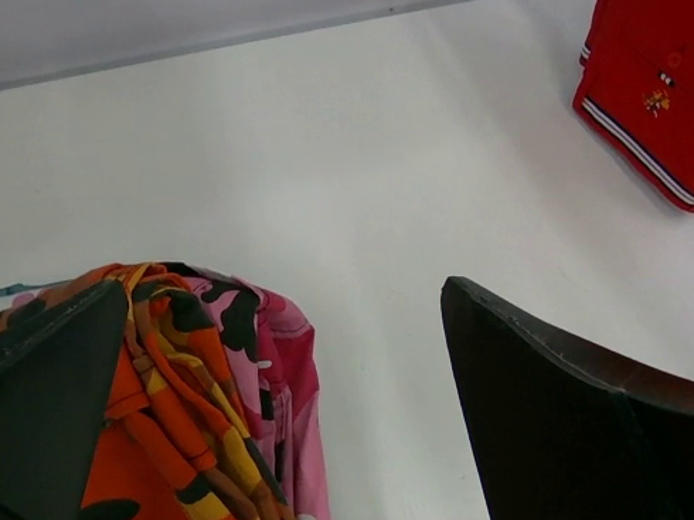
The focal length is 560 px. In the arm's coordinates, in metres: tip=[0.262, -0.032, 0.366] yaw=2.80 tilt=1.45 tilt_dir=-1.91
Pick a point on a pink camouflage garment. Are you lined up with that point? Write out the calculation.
Pink camouflage garment: pixel (265, 333)
Spot straight below the gripper: (288, 445)
Error right in the picture ≈ -0.012 m
Error up in the picture ≈ 0.049 m
Picture right, in the arm's axes = (cos(yaw), sin(yaw)) = (cos(2.80), sin(2.80)) = (-0.942, 0.335)
Picture up, in the arm's axes = (-sin(yaw), cos(yaw)) = (-0.335, -0.942)
Move = error right × picture right + error up × picture up = -0.012 × (-0.942, 0.335) + 0.049 × (-0.335, -0.942) = (-0.005, -0.050) m
Target = tip + move = (0.262, -0.032) + (-0.005, -0.050) = (0.257, -0.082) m
Length of the move = √((-0.005)² + (-0.050)²) = 0.050 m
Lined up (within 0.02 m)? 0.050 ≥ 0.02, so no
